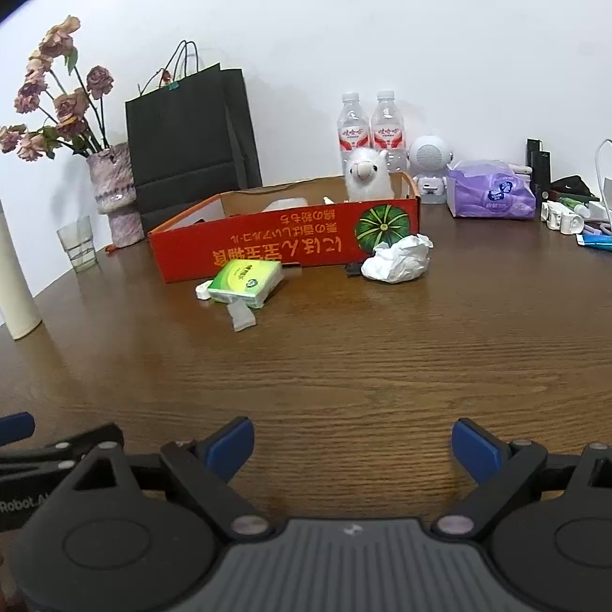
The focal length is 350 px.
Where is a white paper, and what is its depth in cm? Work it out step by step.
Pixel: (401, 262)
Endpoints: (361, 271), (427, 252)
Size in pixels = √((427 - 361)² + (271 - 252)²) = 69 px
Real size ≈ 6.6 cm
Distance from the camera = focal length × real size / size in pixels = 350 × 6.6 / 69 = 33.5 cm
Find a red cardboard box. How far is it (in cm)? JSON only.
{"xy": [224, 228], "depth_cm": 35.9}
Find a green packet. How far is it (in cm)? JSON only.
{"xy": [250, 281], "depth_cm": 31.6}
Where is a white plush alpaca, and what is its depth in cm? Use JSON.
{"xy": [367, 179], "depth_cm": 36.0}
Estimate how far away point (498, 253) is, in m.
0.38
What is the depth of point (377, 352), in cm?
24.6
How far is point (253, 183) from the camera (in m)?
0.65
